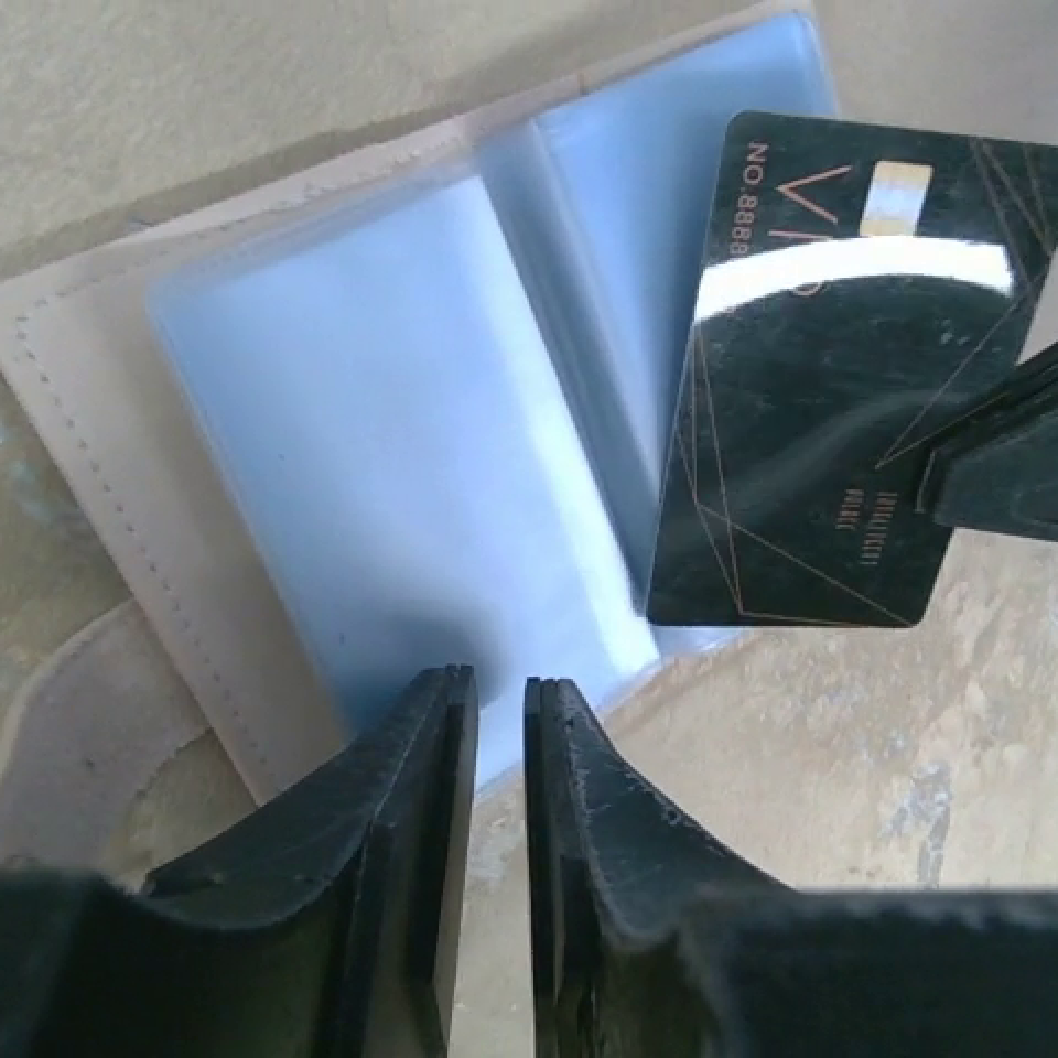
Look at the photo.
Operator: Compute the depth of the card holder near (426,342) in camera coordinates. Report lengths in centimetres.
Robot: Close to 14.1 cm.
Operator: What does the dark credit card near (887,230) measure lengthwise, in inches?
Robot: I make the dark credit card near (887,230) about 3.2 in.
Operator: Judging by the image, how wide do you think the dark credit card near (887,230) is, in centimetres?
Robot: 4.7 cm
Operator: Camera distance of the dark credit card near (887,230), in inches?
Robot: About 5.6 in from the camera.
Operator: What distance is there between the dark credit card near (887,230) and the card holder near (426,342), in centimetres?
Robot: Estimated: 7.1 cm.
